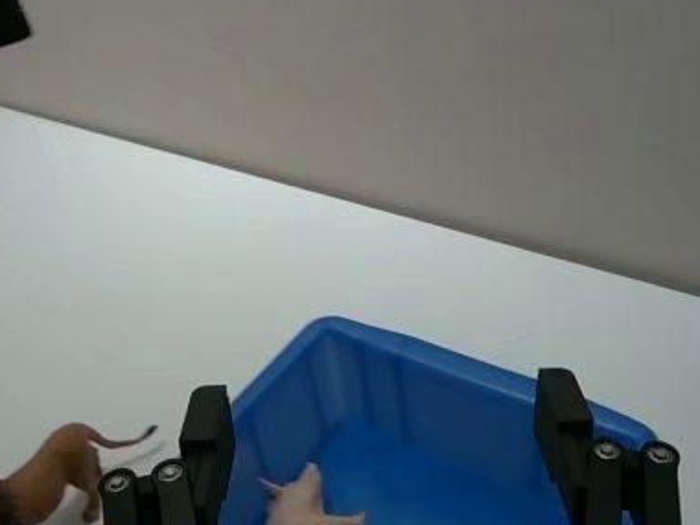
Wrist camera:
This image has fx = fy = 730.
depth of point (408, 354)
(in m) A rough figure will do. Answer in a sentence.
Point (408, 354) lies at roughly 0.36 metres from the camera.
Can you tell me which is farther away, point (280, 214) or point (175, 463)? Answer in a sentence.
Seen from the camera, of point (280, 214) and point (175, 463) the further one is point (280, 214).
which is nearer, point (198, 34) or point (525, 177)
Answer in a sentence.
Depth-wise, of point (198, 34) and point (525, 177), the nearer is point (525, 177).
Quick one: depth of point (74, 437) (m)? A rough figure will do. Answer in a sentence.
The distance from the camera to point (74, 437) is 0.37 metres.
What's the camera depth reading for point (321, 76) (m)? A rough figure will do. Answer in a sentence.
From where the picture was taken, point (321, 76) is about 0.56 metres away.
